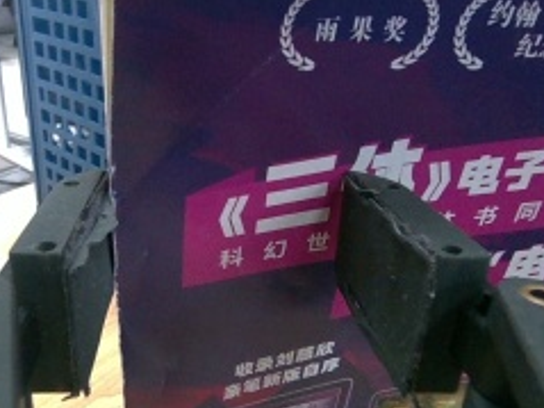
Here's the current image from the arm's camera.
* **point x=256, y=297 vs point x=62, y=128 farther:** point x=62, y=128
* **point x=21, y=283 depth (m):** 0.069
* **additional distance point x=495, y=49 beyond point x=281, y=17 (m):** 0.029
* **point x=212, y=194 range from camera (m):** 0.096
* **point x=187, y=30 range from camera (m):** 0.082
